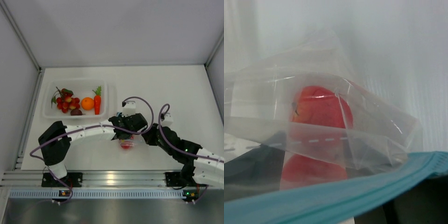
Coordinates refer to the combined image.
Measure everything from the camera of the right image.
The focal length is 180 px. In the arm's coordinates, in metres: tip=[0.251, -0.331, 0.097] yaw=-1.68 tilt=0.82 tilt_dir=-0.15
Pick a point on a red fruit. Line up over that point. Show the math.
Red fruit: at (321, 110)
Where the gripper would land: (312, 128)
Gap right in the image ≈ 0.009 m
Gap up in the image ≈ 0.020 m
Image right, in the arm's axes = (cos(yaw), sin(yaw)) = (cos(-1.68), sin(-1.68)) = (-0.109, -0.994)
Image up, in the arm's axes = (-sin(yaw), cos(yaw)) = (0.994, -0.109)
Move = gap right × image right + gap up × image up = 0.009 × (-0.109, -0.994) + 0.020 × (0.994, -0.109) = (0.019, -0.011) m
Target = tip + move = (0.251, -0.331) + (0.019, -0.011) = (0.270, -0.342) m
Distance to move = √(0.019² + (-0.011)²) = 0.022 m
Lined up before moving (within 0.02 m)? 0.022 ≥ 0.02, so no
